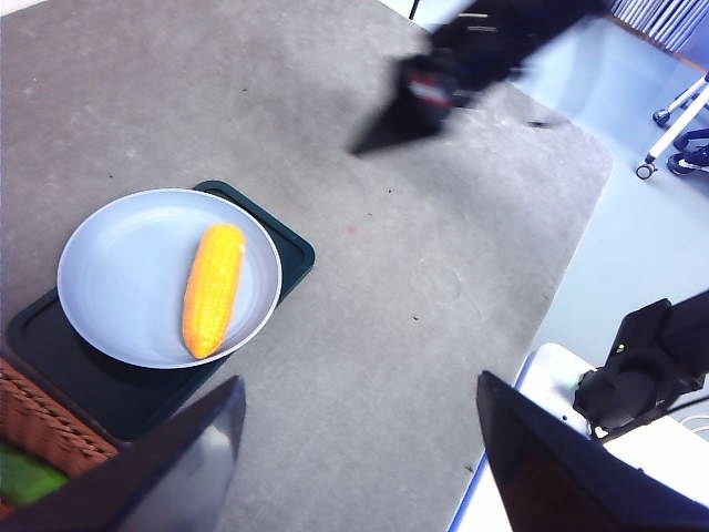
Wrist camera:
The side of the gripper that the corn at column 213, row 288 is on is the left.
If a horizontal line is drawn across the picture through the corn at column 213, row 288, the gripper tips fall below it.
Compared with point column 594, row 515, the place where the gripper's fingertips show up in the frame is higher.
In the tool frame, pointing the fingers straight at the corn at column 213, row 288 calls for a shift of 14.4 centimetres to the left and 11.7 centimetres down.
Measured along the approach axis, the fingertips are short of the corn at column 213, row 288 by 33.8 centimetres.
